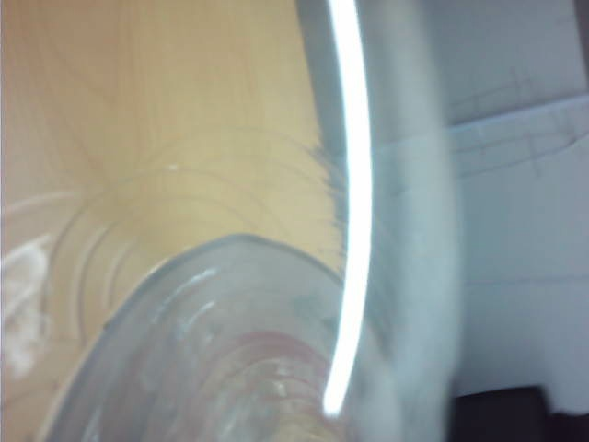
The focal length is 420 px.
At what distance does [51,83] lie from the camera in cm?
22.2

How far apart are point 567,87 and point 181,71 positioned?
1.554 meters

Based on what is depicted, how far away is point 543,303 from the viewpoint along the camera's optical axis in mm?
1444

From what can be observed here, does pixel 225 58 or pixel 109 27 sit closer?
pixel 109 27

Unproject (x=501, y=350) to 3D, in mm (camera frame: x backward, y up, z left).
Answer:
(-1481, -460, -708)

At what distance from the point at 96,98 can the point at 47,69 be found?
3.1 centimetres

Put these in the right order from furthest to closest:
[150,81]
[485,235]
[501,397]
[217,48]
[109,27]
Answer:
[485,235] → [501,397] → [217,48] → [150,81] → [109,27]

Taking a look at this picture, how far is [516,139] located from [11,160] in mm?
1600

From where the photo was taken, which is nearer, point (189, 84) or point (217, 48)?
point (189, 84)

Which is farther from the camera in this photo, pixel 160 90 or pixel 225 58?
pixel 225 58

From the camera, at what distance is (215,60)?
0.373 metres

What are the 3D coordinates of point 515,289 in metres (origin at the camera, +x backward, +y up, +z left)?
(-1.484, -0.246, -0.762)

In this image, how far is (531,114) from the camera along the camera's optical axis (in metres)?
1.477

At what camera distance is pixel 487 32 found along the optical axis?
152.1cm

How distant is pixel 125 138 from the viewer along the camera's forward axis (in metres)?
0.264

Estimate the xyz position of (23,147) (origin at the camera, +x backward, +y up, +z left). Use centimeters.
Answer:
(-20.3, 3.5, 13.4)

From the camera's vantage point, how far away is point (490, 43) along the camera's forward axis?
1.523 m

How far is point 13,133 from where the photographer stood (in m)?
0.200

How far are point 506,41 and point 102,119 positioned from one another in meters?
1.628

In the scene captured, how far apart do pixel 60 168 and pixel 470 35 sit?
165.1 centimetres

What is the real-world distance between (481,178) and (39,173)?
5.092ft

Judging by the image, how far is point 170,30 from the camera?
32.1 centimetres

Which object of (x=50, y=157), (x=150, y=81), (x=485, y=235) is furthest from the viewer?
(x=485, y=235)
